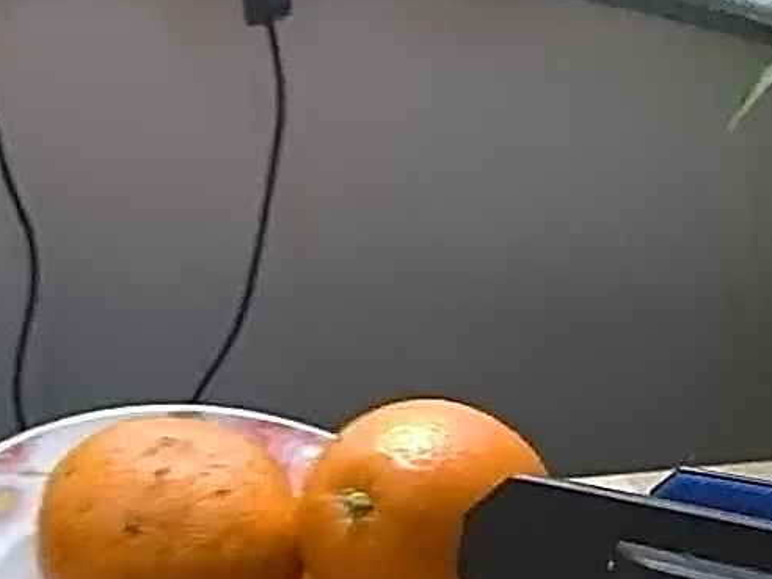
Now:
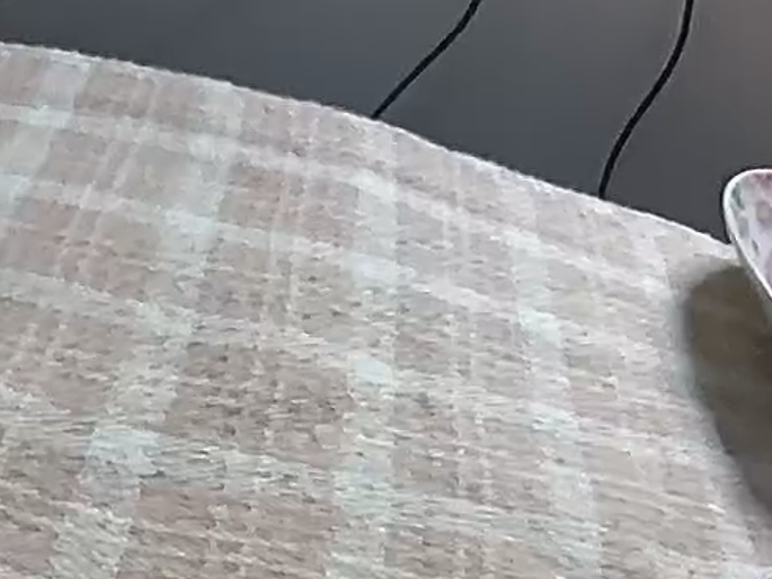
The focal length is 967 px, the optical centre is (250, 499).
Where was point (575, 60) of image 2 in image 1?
out of view
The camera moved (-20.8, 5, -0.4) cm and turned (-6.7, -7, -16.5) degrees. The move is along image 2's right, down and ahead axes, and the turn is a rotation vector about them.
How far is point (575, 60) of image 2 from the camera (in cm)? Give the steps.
Same point in image 1: out of view, so can't triangulate
Estimated depth ≈ 40.4 cm
